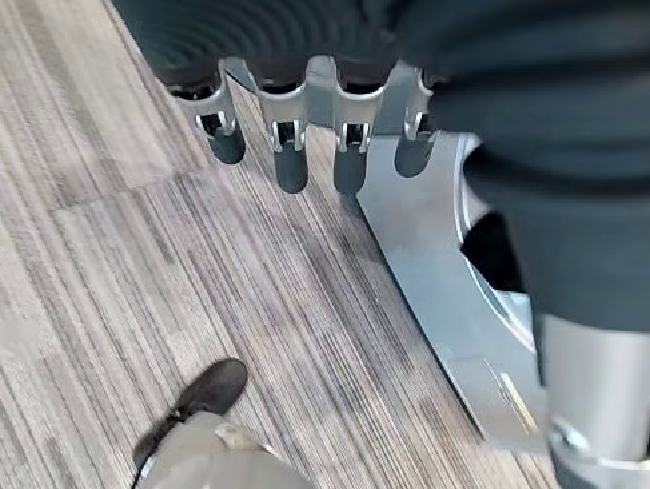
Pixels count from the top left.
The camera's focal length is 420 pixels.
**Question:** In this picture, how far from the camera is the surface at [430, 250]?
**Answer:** 0.616 m

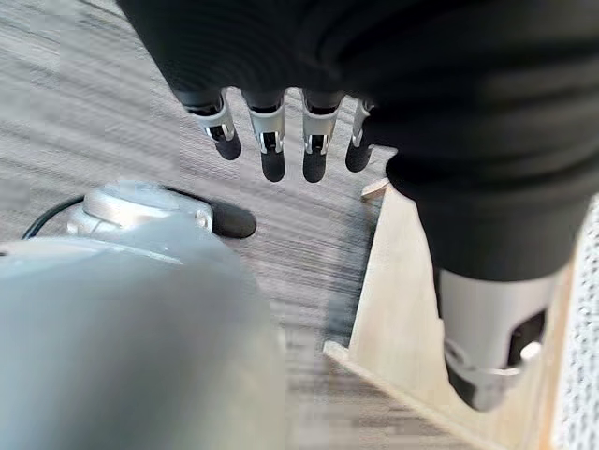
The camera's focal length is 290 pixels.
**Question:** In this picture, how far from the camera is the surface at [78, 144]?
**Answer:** 0.491 m

